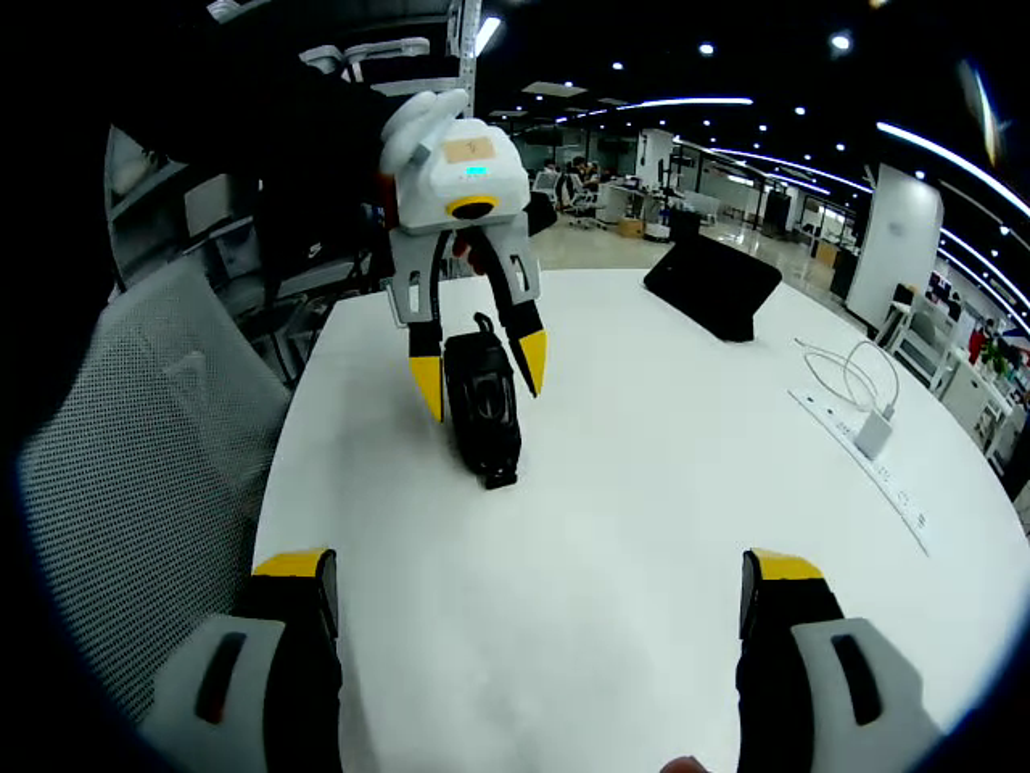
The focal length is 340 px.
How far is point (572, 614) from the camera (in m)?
0.169
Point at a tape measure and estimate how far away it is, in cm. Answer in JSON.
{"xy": [485, 405], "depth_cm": 22.3}
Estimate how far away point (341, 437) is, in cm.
27.6
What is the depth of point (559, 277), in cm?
61.1
